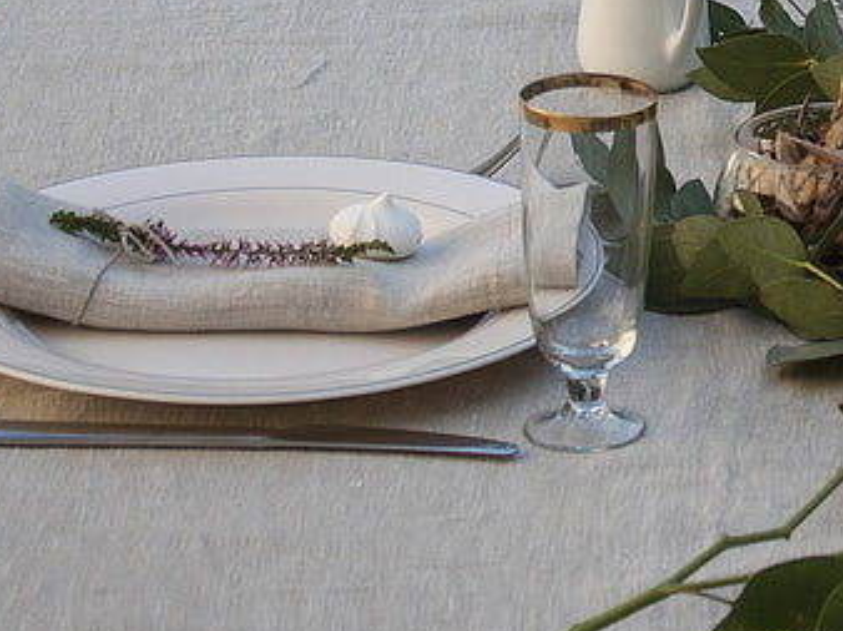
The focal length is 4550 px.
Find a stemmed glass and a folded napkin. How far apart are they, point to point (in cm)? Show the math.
Stemmed glass: at (584, 243), depth: about 168.3 cm
Folded napkin: at (230, 293), depth: about 180.1 cm
Difference in the image plane: about 15.4 cm
Depth difference = 180.1 - 168.3 = 11.8 cm
Straight-line distance = sqrt(difference in the image plane^2 + depth difference^2) = sqrt(15.4^2 + 11.8^2) = 19.4 cm
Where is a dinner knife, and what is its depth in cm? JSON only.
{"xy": [243, 437], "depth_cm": 172.0}
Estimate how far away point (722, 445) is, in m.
1.726
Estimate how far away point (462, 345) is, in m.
1.766
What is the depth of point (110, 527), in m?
1.663
